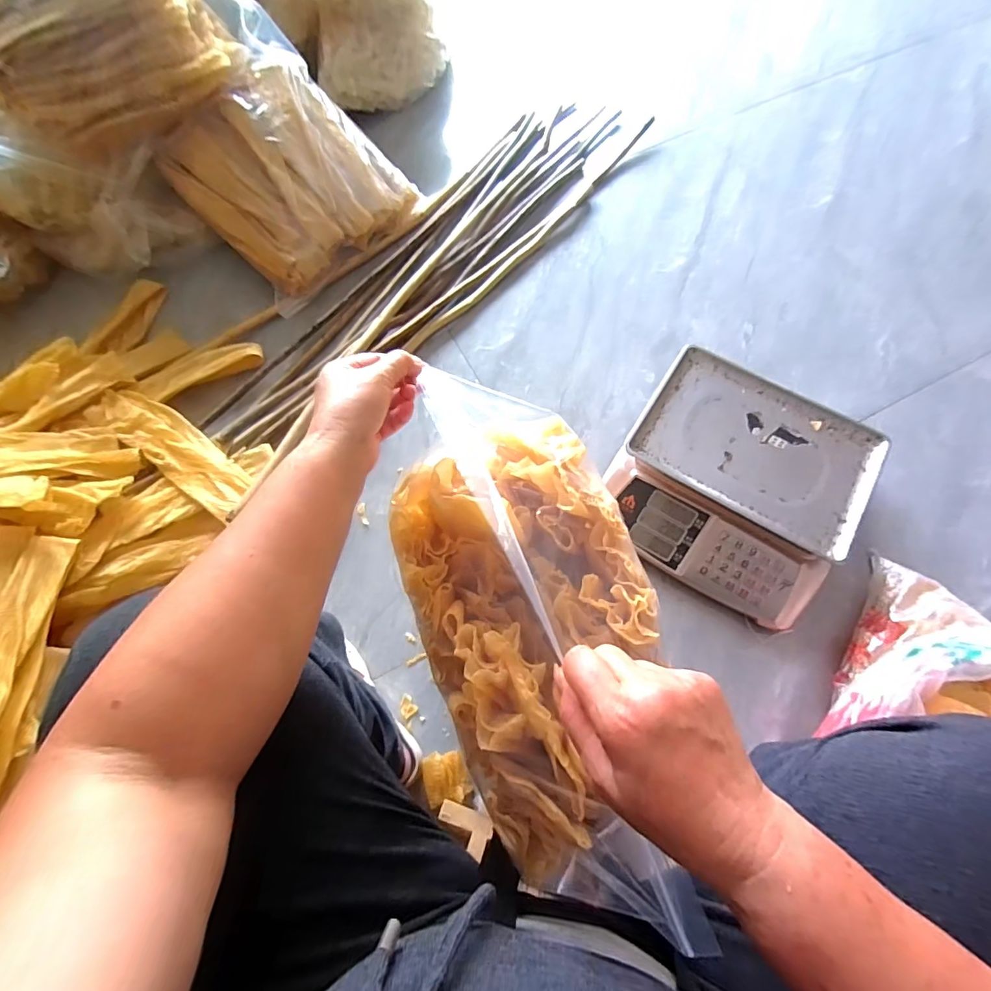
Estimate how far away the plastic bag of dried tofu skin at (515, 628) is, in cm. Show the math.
Edge pixels: (463, 379), (638, 918)
Real size ≈ 41.9 cm
Apparent size = sqrt((638 - 463)^2 + (918 - 379)^2) = 567 px
Focal length ≈ 480 px
Distance = focal length * real size / apparent size = 480 * 41.9 / 567 = 35.5 cm
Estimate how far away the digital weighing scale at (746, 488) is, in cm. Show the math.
Edge pixels: (632, 427), (851, 547)
Real size ≈ 39.5 cm
Apparent size = sqrt((851 - 632)^2 + (547 - 427)^2) = 250 px
Distance = focal length * real size / apparent size = 480 * 39.5 / 250 = 75.8 cm
